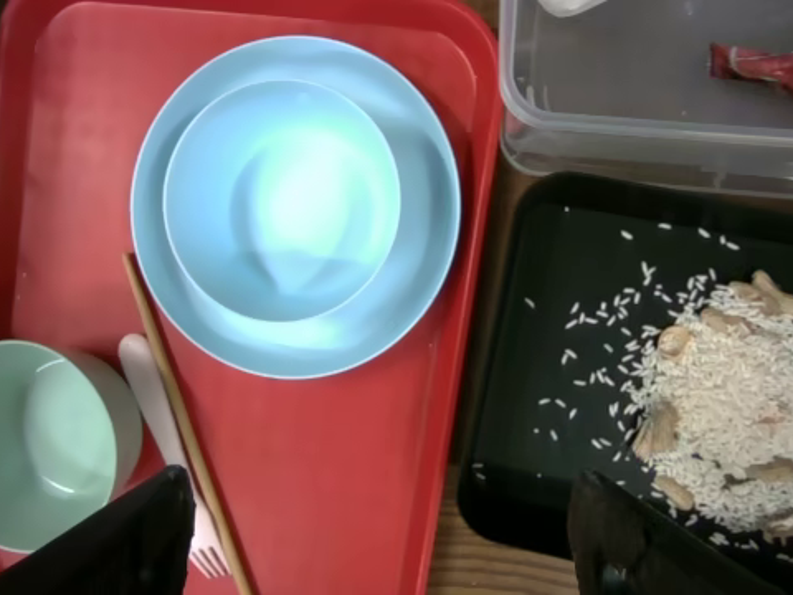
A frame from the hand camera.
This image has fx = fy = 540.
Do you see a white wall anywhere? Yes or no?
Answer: No
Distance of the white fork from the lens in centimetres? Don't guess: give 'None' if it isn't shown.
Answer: Approx. 32.3cm
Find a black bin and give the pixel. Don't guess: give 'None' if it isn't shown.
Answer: (550, 331)
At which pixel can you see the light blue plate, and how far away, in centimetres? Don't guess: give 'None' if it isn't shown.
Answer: (425, 283), 28.8cm
